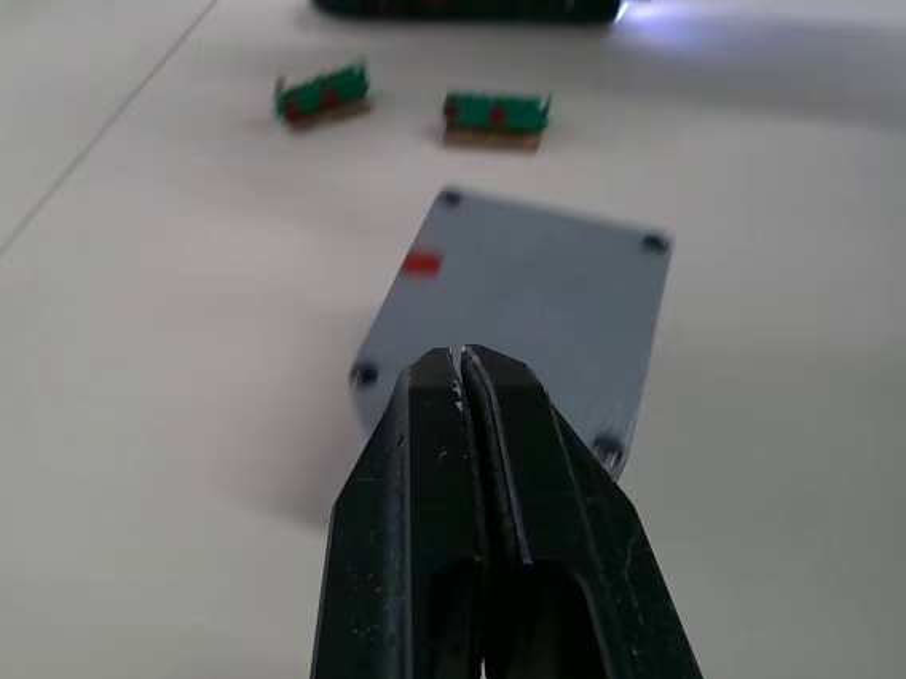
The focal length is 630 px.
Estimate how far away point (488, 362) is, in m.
0.082
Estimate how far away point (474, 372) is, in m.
0.082
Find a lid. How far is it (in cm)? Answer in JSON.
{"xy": [549, 311], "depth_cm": 16.1}
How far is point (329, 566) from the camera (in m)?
0.059
